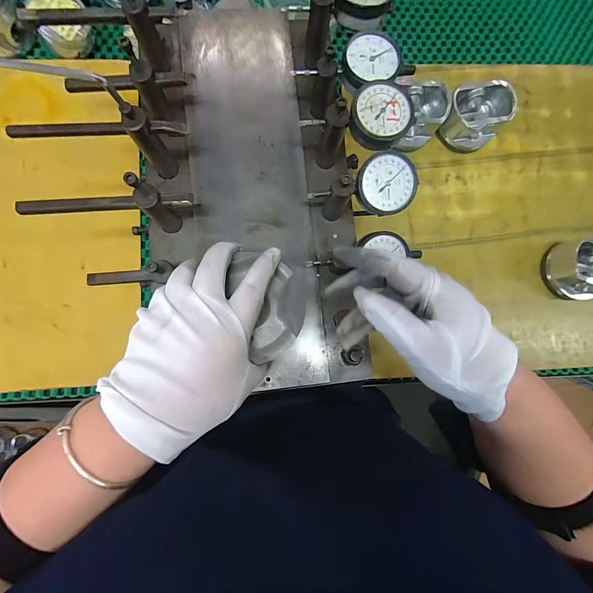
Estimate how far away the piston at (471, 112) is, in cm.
49.2
